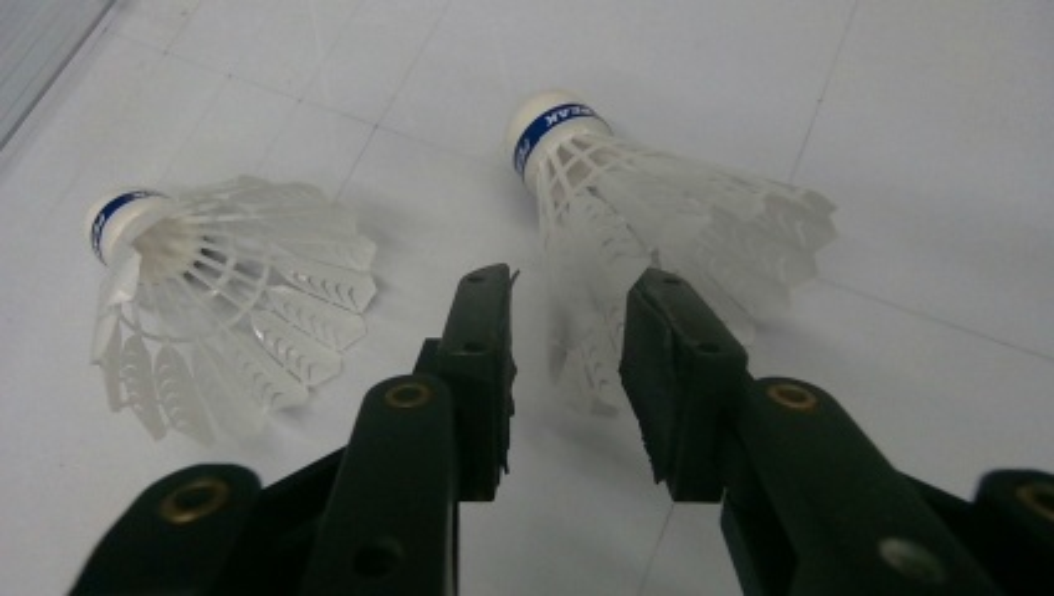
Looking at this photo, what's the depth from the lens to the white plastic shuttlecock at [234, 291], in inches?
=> Around 6.2 in.
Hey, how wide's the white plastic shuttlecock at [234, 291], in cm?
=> Best guess: 6.2 cm.
